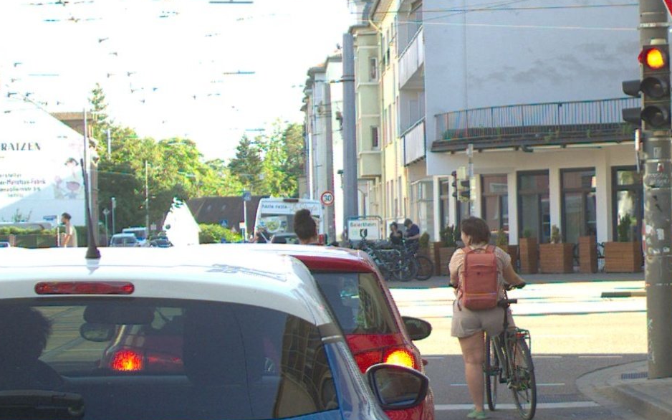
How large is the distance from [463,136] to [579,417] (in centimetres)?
5399

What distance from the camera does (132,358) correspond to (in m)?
5.67

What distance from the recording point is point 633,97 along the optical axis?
7408cm

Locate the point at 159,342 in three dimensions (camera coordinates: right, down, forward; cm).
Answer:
(-42, 31, 583)

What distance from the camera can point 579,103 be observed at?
2909 inches

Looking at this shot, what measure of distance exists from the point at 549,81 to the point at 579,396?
5185cm

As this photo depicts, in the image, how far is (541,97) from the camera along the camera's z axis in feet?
242

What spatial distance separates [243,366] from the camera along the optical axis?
5.89 m

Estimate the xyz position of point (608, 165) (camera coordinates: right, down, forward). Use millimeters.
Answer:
(7924, -1306, 71236)

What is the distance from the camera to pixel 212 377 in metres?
5.80

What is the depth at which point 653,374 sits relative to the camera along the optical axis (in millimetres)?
24696

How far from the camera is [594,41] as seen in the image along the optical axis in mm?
73984

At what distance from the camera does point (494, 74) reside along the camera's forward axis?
73.9 m

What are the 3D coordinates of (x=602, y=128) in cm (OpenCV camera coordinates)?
(806, -244, 7392)
